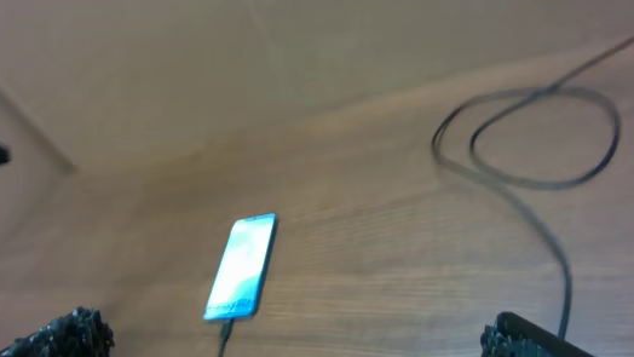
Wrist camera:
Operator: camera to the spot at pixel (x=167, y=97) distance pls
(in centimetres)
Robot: 81.3 centimetres.
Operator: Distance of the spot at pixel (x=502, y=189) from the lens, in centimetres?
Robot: 45.9 centimetres.
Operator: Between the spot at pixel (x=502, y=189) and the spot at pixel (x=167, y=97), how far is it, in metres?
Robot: 0.660 metres.
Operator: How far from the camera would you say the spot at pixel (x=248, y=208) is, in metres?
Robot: 0.621 metres.
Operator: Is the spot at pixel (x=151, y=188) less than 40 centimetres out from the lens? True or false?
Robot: False.
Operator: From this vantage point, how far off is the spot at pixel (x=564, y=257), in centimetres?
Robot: 37.5 centimetres.
